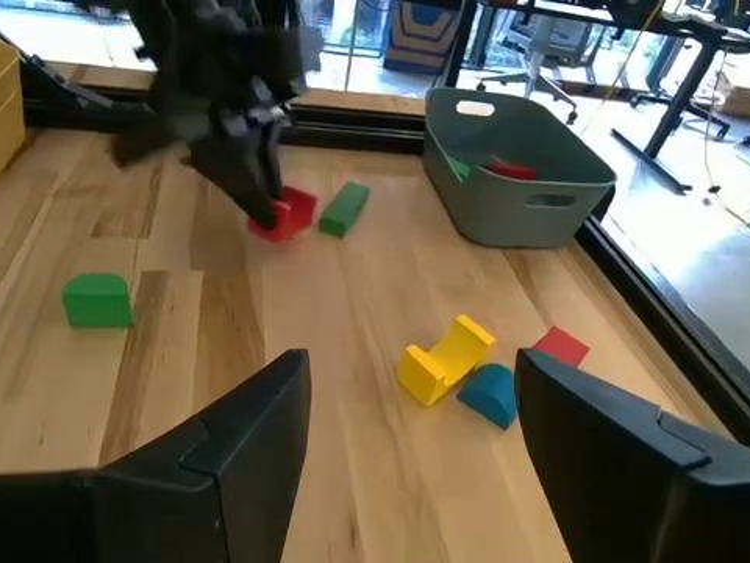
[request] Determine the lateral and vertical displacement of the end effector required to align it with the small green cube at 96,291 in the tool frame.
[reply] Shift 0.180 m left and 0.059 m down.
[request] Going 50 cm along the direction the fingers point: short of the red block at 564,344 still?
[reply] No
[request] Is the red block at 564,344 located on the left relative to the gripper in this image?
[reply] No
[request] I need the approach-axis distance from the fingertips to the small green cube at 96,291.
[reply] 0.194 m from the fingertips.
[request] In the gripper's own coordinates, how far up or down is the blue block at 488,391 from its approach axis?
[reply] For the arm to point straight at the blue block at 488,391, its up/down shift in the gripper's frame is 0.121 m down.
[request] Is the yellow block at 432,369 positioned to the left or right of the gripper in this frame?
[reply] Right, that's it.
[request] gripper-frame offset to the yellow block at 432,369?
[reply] Move the gripper 0.027 m right, 0.104 m down and 0.179 m forward.
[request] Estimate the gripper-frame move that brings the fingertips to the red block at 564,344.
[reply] In the end effector's frame, the offset from the fingertips to the red block at 564,344 is 0.128 m right, 0.114 m down and 0.229 m forward.
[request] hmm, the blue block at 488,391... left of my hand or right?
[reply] That's right.
